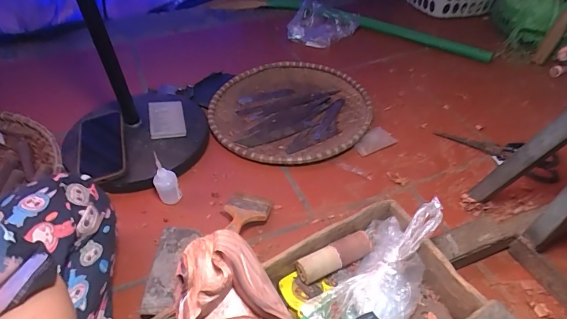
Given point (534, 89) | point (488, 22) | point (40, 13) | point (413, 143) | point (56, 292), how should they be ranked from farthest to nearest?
point (40, 13)
point (488, 22)
point (534, 89)
point (413, 143)
point (56, 292)

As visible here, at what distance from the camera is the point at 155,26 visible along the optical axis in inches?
43.66

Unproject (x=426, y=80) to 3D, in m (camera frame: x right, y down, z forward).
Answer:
(0.338, -0.186, 0.833)

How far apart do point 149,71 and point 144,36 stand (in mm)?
173

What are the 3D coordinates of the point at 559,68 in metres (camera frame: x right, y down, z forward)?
(0.266, -0.088, 0.341)

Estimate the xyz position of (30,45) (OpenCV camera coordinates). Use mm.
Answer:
(-663, -297, 925)

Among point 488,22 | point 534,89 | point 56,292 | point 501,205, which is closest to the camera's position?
point 56,292

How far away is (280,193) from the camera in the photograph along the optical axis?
1.999ft

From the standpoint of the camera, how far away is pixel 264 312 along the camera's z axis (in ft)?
0.61

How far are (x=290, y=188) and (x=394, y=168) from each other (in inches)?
7.60

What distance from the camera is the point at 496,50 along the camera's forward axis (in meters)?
0.89

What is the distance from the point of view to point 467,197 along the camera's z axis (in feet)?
1.87

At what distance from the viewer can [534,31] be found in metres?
0.89

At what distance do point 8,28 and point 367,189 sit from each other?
1.13 metres

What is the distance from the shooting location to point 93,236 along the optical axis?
1.344ft

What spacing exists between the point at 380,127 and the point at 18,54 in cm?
94.0

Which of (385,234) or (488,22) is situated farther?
(488,22)

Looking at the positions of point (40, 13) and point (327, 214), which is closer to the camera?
point (327, 214)

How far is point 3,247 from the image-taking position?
0.853 ft

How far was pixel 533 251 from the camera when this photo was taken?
1.577 feet

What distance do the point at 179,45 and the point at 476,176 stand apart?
84.9 cm

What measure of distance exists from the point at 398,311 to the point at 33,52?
103.2 cm

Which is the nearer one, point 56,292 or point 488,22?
point 56,292
